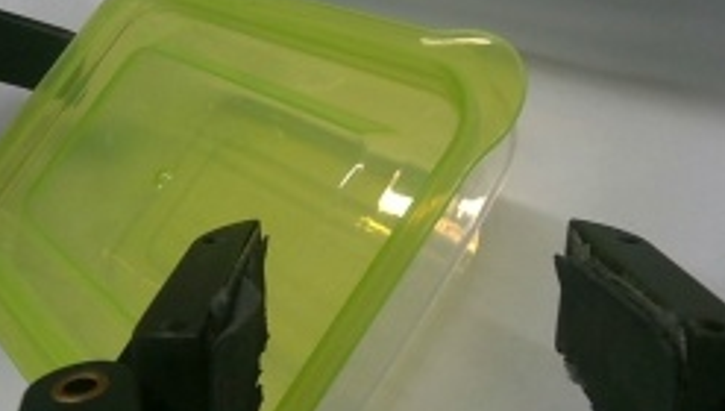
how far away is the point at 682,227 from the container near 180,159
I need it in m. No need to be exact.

about 0.14 metres

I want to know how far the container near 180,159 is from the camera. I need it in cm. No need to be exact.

about 20 centimetres

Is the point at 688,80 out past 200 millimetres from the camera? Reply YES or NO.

NO

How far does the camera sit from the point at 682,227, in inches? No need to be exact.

about 6 inches

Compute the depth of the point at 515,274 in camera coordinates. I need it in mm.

about 157 millimetres

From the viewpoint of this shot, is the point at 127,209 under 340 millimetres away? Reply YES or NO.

YES

